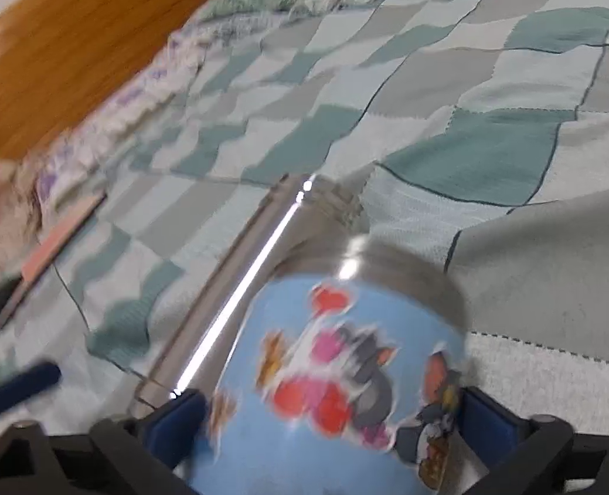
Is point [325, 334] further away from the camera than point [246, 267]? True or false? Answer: false
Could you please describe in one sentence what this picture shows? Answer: A gripper's jaws are on either side of a blue, cartoon-decorated cylindrical container with a silver rim, with a shiny silver cylinder behind it on a patchwork-patterned cloth.
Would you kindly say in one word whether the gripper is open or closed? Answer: Open
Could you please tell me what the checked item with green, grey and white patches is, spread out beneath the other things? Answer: A patterned cloth or bedspread
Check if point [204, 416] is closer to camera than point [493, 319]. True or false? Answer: true
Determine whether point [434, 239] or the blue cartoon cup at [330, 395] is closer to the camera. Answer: The blue cartoon cup at [330, 395] is closest.
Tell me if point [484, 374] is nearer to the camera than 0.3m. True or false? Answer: true
